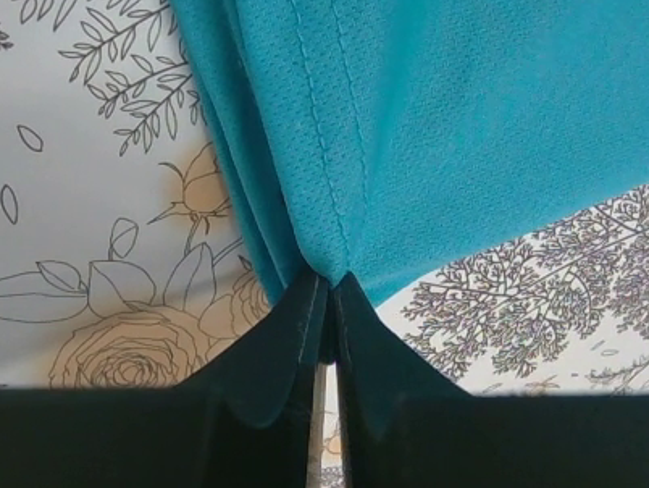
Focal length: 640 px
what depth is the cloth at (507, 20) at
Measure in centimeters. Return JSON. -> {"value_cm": 14.5}
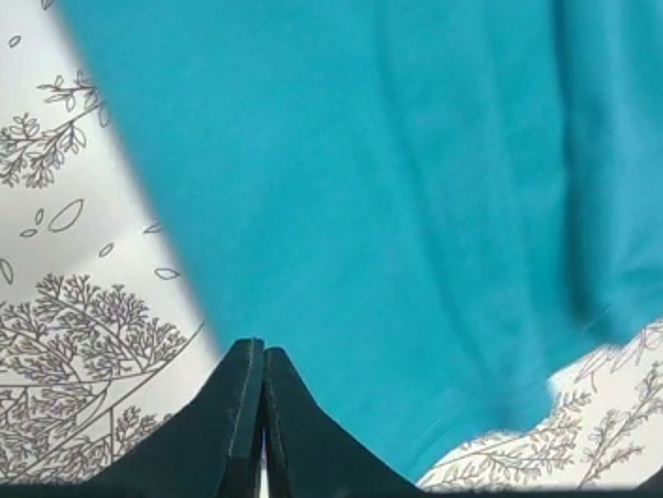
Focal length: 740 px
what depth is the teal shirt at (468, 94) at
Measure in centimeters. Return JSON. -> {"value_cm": 20.8}
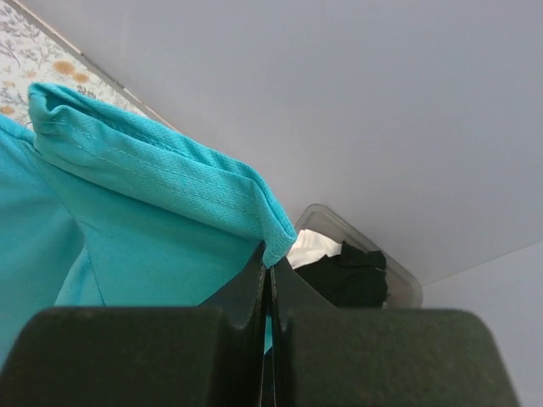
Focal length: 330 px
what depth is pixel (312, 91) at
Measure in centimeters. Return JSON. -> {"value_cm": 55.3}
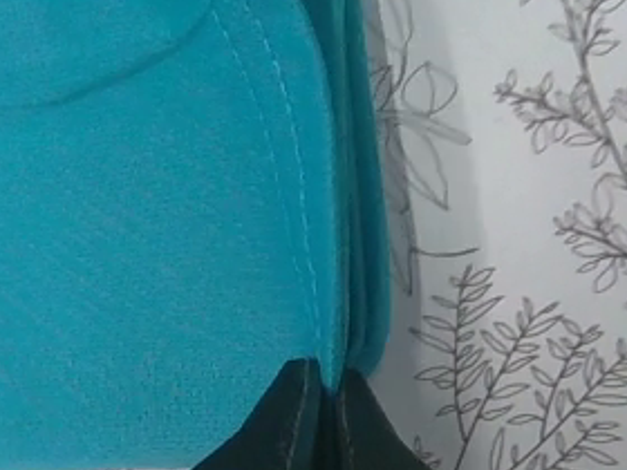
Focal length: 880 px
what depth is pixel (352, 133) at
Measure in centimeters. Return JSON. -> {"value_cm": 15.8}
